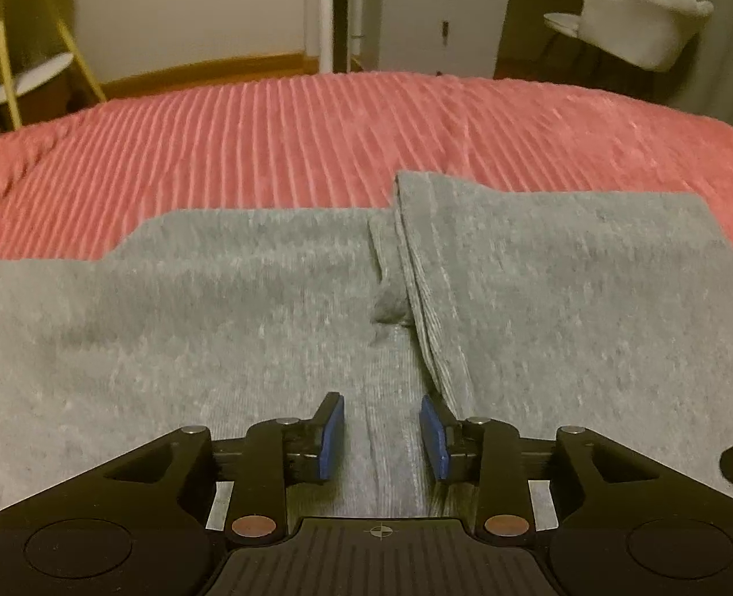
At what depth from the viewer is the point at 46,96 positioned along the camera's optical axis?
4.131 feet

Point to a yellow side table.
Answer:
(3, 54)

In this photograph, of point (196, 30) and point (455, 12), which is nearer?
point (455, 12)

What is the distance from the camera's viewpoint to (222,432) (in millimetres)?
172

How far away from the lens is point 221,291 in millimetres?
210

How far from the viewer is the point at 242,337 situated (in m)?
0.204

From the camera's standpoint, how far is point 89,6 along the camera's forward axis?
3.934ft

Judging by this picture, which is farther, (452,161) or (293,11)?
(293,11)

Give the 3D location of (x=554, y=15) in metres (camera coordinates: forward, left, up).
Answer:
(1.205, -0.684, 1.035)

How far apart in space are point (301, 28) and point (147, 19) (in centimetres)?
67.2

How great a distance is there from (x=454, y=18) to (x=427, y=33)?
10.3 centimetres

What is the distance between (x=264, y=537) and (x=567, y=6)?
5.790 ft

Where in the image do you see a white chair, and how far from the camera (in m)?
[642, 22], 0.932 m

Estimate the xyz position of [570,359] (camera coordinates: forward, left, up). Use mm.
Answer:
(194, -101, -31)

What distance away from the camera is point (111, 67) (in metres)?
1.441

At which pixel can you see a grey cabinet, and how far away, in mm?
[435, 27], 1176 mm

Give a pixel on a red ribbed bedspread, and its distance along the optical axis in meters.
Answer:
(293, 147), 0.324 meters

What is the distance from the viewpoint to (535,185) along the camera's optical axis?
0.302 metres

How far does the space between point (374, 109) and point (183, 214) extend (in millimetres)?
219

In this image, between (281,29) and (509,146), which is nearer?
(509,146)

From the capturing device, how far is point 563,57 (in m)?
1.432
